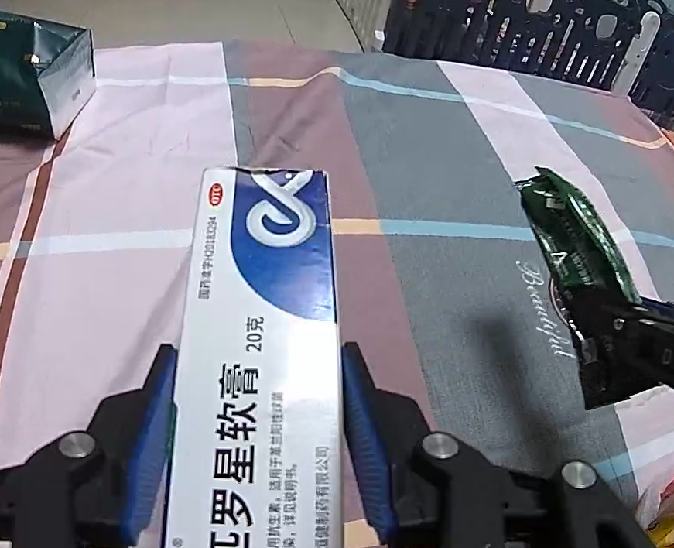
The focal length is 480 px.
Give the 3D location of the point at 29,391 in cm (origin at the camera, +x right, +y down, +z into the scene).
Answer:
(-16.0, 6.6, 20.9)

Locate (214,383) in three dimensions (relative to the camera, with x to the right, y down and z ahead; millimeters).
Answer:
(-28, 26, 105)

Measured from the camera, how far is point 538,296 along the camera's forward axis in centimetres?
34.6

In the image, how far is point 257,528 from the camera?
88 millimetres

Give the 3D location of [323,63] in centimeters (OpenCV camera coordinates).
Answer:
(-1.0, -23.2, 49.4)

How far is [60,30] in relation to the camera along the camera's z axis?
12.10 inches

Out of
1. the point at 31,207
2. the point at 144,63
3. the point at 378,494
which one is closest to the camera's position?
the point at 378,494

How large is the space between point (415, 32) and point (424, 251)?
1401 millimetres

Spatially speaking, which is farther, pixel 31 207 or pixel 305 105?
pixel 305 105

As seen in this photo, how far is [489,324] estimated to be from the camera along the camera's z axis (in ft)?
1.042

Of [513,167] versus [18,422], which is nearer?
[18,422]

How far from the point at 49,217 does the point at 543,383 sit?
14.01 inches

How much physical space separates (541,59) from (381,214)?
1.673 meters

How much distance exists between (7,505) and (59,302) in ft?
0.719

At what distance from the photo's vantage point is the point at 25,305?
0.238m

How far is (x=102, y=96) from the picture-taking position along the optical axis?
0.375 meters

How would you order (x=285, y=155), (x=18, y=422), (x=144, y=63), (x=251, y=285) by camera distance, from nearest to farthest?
(x=251, y=285) → (x=18, y=422) → (x=285, y=155) → (x=144, y=63)

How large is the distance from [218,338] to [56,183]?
0.268 meters

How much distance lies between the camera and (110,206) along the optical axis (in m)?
0.301

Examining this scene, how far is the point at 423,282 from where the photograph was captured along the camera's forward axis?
32.8 centimetres

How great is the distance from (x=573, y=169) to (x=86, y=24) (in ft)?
5.682

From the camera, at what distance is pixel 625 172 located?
0.521 m
